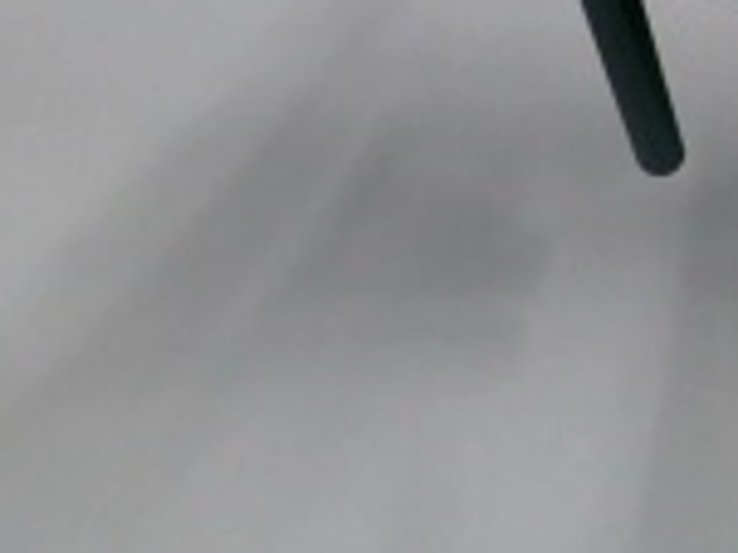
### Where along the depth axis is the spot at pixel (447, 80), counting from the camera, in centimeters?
Around 39.7 centimeters

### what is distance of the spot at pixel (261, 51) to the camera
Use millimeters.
Around 397 millimeters

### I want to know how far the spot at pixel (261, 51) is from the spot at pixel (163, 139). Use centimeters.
Around 7.5 centimeters

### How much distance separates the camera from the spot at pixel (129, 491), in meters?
Around 0.232 meters

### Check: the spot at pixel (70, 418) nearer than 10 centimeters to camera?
No

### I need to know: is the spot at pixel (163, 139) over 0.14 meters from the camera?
Yes

